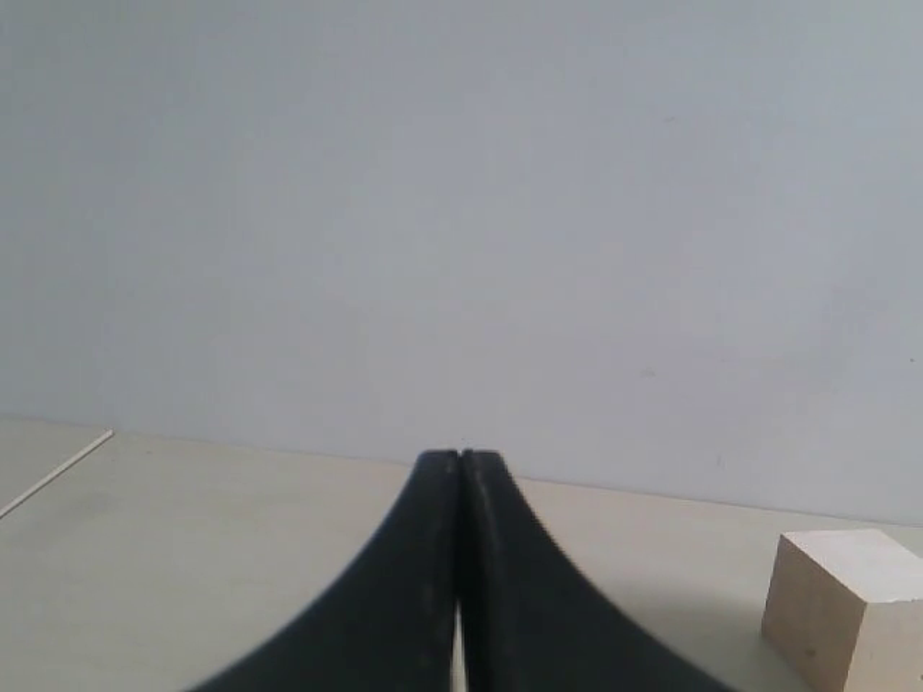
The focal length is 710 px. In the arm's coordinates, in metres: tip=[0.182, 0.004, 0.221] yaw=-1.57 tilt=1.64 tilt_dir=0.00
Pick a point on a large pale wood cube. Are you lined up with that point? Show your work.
Large pale wood cube: at (844, 604)
Where the gripper would land, going straight down: below the picture
Offset right in the picture ≈ 0.251 m
Offset up in the picture ≈ 0.259 m
Picture right, in the arm's axes = (cos(yaw), sin(yaw)) = (cos(-1.57), sin(-1.57)) = (0.001, -1.000)
Picture up, in the arm's axes = (-sin(yaw), cos(yaw)) = (1.000, 0.001)
Move = offset right × picture right + offset up × picture up = 0.251 × (0.001, -1.000) + 0.259 × (1.000, 0.001) = (0.259, -0.251) m
Goal = tip + move = (0.182, 0.004) + (0.259, -0.251) = (0.441, -0.247) m
Distance to move = √(0.259² + (-0.251)²) = 0.361 m
Lined up (within 0.02 m)? 0.361 ≥ 0.02, so no
